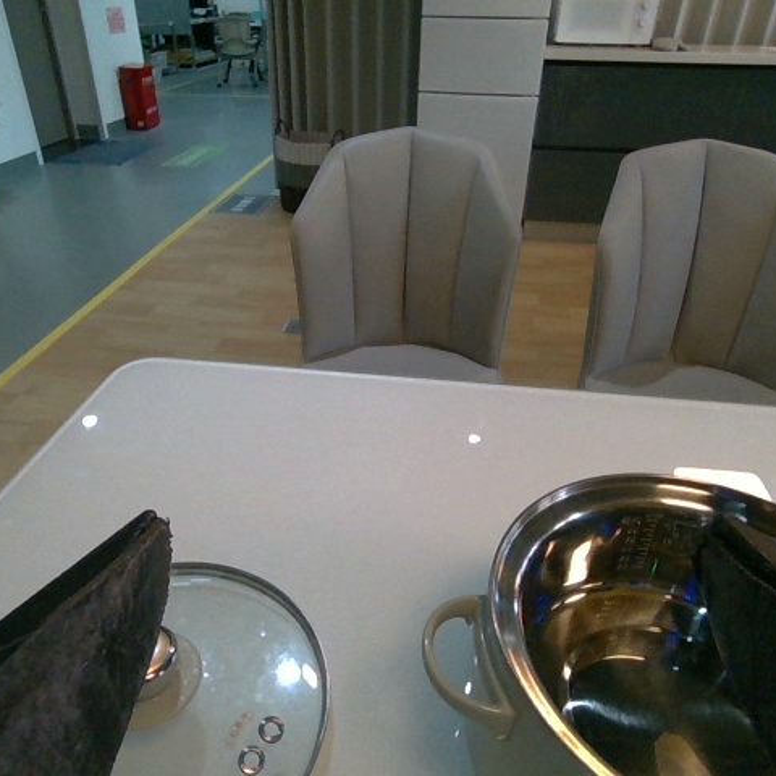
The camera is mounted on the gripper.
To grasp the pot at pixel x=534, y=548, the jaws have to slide right.
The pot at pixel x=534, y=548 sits 0.396 m from the camera.
